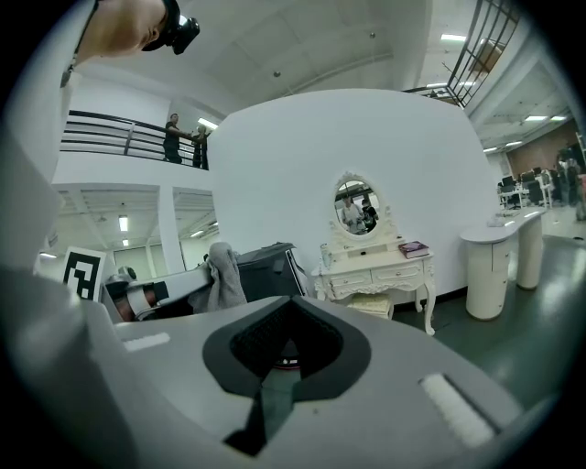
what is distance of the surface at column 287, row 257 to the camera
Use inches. 47.1 inches
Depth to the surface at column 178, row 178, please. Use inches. 72.6 inches
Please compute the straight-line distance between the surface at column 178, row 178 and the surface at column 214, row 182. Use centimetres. 66.2 centimetres
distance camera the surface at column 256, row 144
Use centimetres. 181.0 centimetres
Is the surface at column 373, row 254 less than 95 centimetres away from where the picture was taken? no
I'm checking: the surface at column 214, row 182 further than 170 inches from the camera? no
